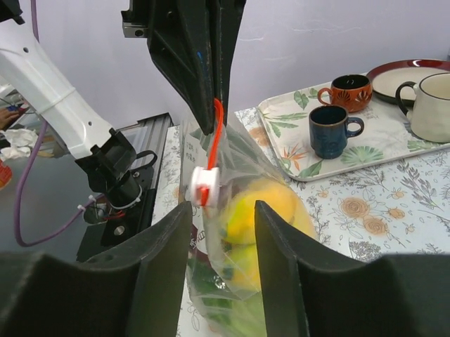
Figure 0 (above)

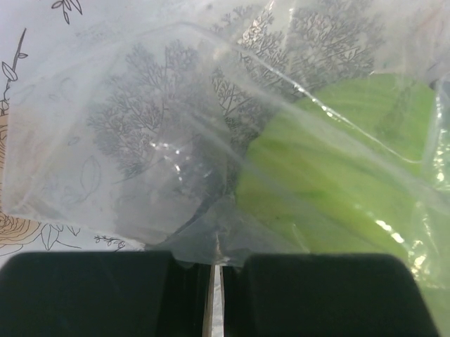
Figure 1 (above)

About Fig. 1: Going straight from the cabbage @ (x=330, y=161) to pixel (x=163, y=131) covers 89 millimetres.
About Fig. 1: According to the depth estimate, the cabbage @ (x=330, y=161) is 147 millimetres from the camera.
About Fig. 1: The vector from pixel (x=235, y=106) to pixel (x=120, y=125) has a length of 50 millimetres.
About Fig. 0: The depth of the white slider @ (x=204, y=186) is 162 millimetres.
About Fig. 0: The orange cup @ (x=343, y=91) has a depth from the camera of 548 millimetres.
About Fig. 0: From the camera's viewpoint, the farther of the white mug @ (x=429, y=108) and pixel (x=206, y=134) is the white mug @ (x=429, y=108).
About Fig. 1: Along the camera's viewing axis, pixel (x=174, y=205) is 147 millimetres out.
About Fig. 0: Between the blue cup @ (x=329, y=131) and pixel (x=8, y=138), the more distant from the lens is pixel (x=8, y=138).
